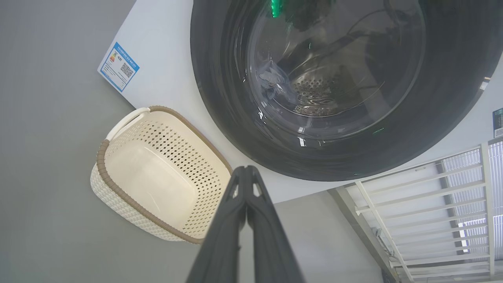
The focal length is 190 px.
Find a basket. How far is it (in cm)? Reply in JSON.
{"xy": [161, 172], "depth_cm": 51.1}
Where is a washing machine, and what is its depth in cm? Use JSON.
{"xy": [338, 90], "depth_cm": 37.9}
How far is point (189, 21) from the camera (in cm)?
33.8
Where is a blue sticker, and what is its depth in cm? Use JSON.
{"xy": [119, 68], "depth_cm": 43.5}
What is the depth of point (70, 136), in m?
0.38
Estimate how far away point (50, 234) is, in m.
0.30
